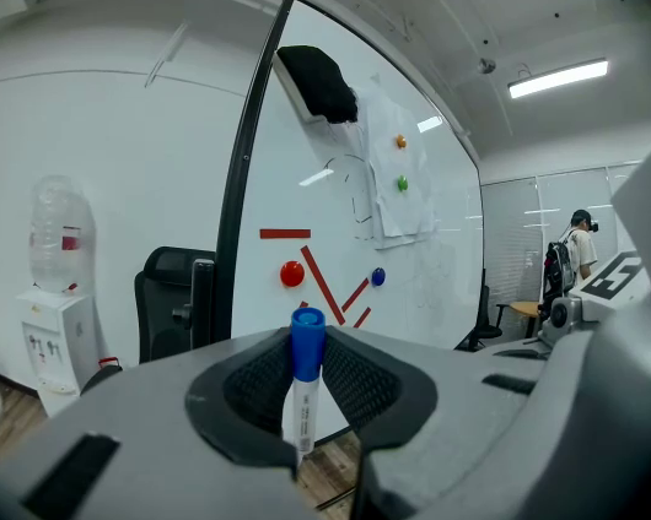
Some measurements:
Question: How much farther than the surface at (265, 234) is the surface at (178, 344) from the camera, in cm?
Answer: Roughly 48.7 cm.

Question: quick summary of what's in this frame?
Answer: A gripper holds a marker in front of a whiteboard with magnets, an eraser-like black item and paper on it, with a water dispenser and office chair to the left and a person wearing a backpack to the right.

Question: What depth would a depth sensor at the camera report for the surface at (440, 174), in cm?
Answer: Roughly 47.3 cm.

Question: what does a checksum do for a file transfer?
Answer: It lets the receiver check whether the data got corrupted or changed along the way.

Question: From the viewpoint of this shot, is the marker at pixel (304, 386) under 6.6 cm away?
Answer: No.

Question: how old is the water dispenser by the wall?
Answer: Can't tell its age from the photo.

